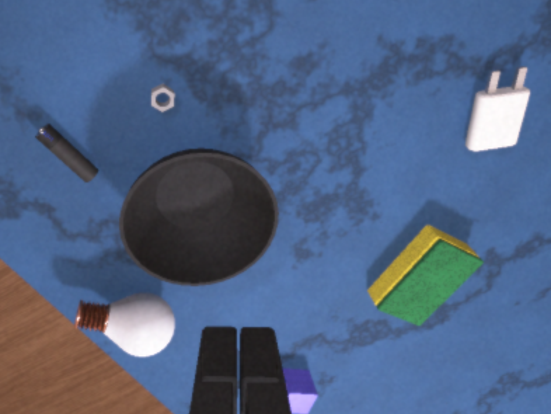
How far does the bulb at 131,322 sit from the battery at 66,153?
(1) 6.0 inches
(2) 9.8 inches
1
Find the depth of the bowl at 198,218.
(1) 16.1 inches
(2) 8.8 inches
1
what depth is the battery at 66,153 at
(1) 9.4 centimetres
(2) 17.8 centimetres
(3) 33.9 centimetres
3
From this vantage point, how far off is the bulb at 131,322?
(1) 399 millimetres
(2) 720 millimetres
1
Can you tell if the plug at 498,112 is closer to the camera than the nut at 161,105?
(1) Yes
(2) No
2
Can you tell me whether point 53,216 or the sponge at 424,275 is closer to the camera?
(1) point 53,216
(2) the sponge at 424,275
1
